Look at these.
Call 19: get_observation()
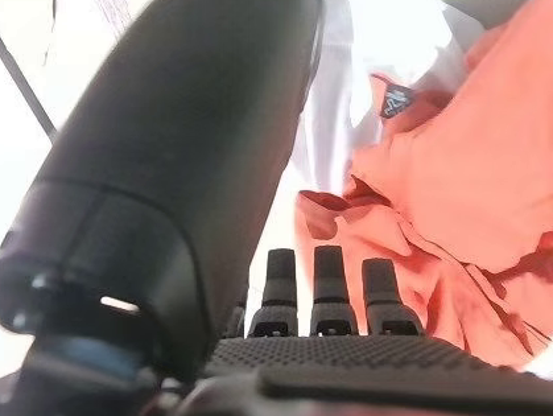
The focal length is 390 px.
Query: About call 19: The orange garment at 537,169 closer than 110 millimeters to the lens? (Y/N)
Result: N
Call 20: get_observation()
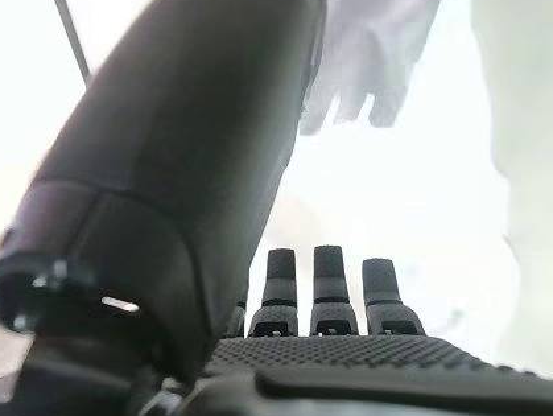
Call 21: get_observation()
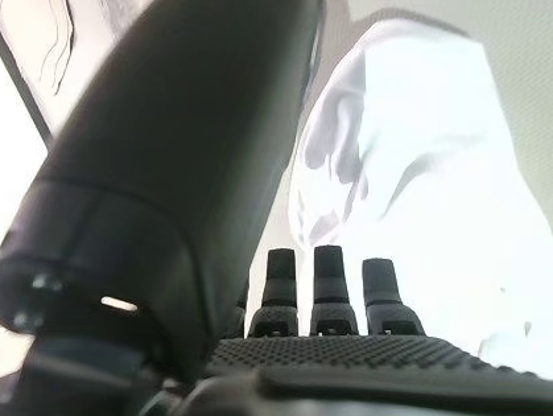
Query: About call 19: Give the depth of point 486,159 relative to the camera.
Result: It's roughly 244 millimeters from the lens.
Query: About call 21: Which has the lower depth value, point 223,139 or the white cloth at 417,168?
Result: Point 223,139, it seems.
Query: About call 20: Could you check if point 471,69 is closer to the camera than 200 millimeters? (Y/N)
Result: N
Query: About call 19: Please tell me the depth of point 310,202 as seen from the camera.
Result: Around 252 millimeters.
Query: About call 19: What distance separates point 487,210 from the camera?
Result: Depth: 261 millimeters.
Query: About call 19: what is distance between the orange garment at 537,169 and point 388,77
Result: About 116 millimeters apart.
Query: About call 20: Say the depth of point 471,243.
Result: It's 360 millimeters away.
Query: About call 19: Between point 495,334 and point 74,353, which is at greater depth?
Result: Point 495,334 is further.
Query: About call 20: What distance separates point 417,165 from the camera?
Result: Its depth is about 356 millimeters.
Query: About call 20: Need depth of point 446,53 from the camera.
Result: It's about 299 millimeters away.
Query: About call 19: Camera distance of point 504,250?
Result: Point 504,250 sits about 277 millimeters away.
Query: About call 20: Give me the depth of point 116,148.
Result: The camera is 54 millimeters from point 116,148.
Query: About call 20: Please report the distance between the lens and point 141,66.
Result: Approximately 62 millimeters.
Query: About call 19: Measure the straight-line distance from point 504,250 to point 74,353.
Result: They're about 290 millimeters apart.
